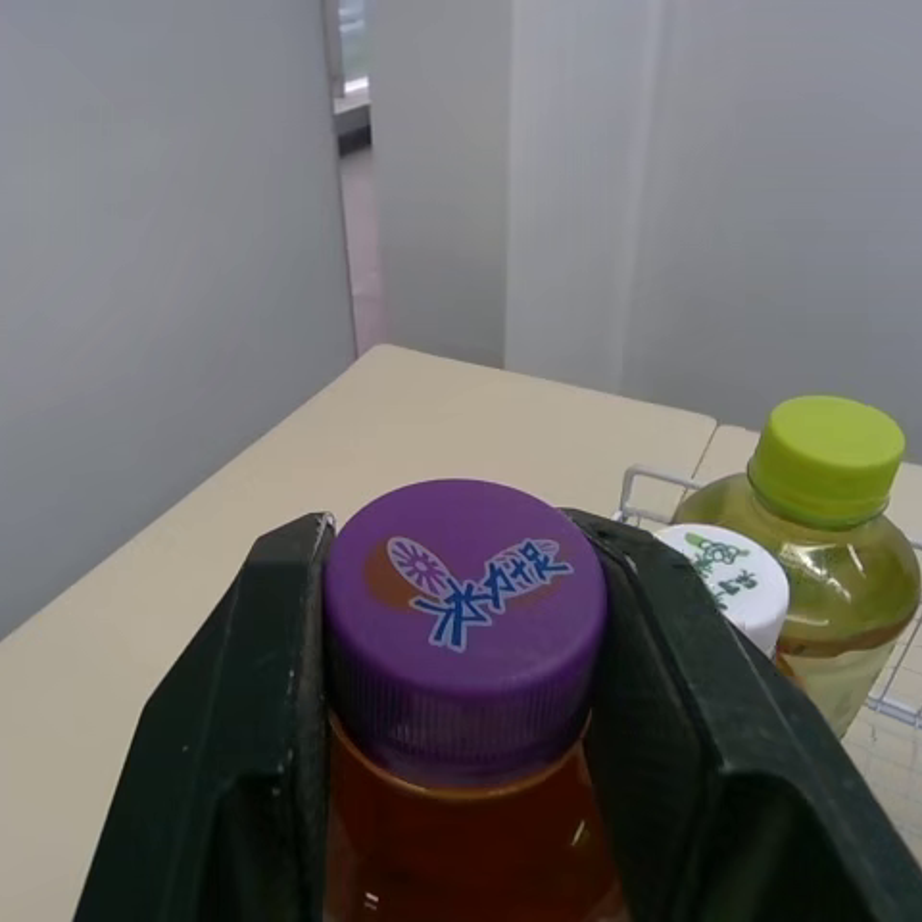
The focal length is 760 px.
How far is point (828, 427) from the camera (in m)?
0.19
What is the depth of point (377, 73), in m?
0.86
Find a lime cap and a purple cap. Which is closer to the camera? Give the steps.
Lime cap: at (826, 460), depth ≈ 17.7 cm
Purple cap: at (463, 586), depth ≈ 7.8 cm
Depths: 7.8 < 17.7
Closer to the camera: purple cap
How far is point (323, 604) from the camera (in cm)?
7.8
